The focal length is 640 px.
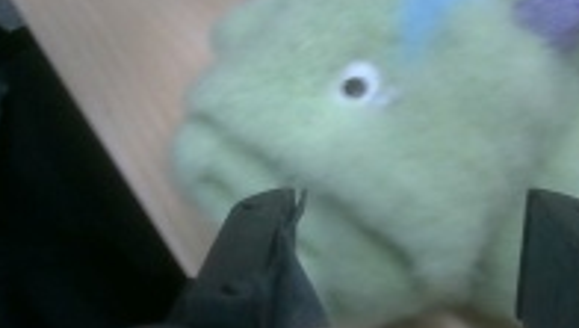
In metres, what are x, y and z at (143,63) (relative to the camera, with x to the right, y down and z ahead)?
(-0.041, -0.028, 0.189)

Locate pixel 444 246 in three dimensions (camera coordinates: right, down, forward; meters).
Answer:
(0.028, 0.015, 0.115)

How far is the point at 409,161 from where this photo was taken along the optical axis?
0.116 m

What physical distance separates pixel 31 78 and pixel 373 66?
0.688ft

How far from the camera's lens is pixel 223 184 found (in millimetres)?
127

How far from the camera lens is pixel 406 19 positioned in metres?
0.124

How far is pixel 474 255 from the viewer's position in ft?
0.390

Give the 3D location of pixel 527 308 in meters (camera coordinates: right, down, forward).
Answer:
(0.034, 0.021, 0.088)

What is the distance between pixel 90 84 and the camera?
0.189 m

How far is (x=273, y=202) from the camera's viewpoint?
9.5 centimetres

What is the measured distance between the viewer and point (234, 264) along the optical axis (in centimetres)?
7.7

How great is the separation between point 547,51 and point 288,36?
0.051 m

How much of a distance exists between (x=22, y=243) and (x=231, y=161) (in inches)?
6.55

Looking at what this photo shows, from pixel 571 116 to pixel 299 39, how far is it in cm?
5.9

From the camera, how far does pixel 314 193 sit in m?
0.116

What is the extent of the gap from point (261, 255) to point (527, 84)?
6.8 centimetres

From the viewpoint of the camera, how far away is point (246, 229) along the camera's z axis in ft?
0.284

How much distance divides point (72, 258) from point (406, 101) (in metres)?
0.177
